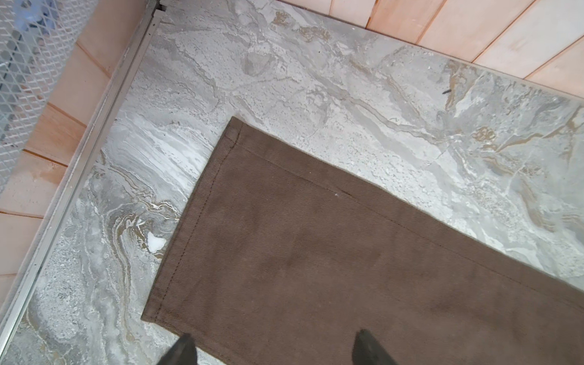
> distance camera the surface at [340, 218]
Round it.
0.27 metres.
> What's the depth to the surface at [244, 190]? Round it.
0.27 metres.
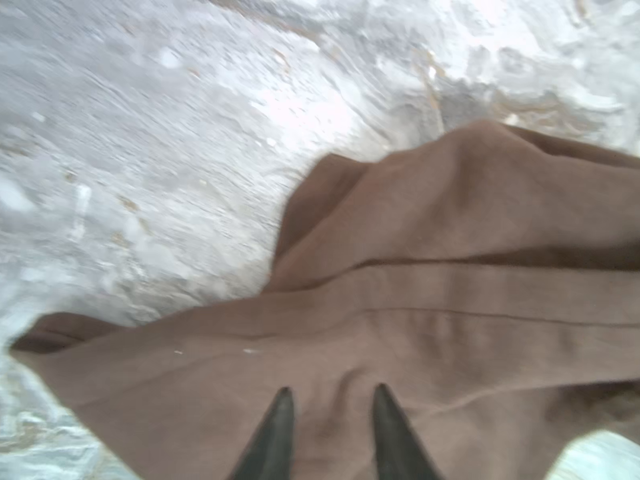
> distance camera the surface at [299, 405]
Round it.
0.16 metres.
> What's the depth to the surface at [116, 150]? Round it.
0.16 metres.
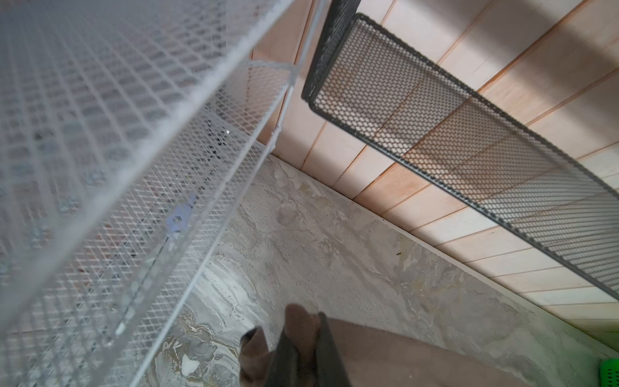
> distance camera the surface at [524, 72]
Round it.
0.21 metres.
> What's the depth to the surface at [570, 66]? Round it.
0.20 metres.
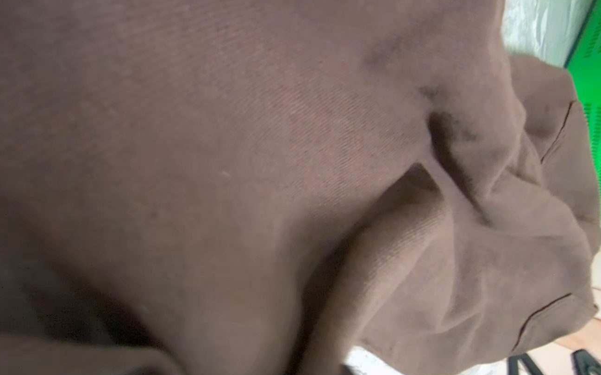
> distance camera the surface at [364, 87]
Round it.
0.10 metres.
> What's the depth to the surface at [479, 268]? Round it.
0.26 metres.
